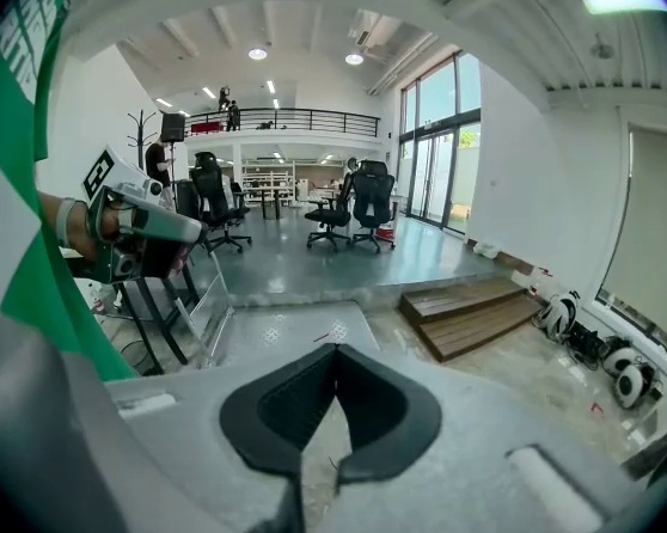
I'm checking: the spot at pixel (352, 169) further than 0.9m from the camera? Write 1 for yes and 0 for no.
1
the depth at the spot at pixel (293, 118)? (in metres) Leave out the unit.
5.12
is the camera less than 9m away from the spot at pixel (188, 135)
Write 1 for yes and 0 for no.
1
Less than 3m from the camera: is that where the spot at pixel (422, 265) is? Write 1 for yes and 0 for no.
1
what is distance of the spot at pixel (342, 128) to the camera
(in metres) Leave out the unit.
5.56
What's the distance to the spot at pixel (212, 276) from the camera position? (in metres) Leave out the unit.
1.59
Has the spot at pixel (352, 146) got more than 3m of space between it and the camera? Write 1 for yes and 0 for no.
1
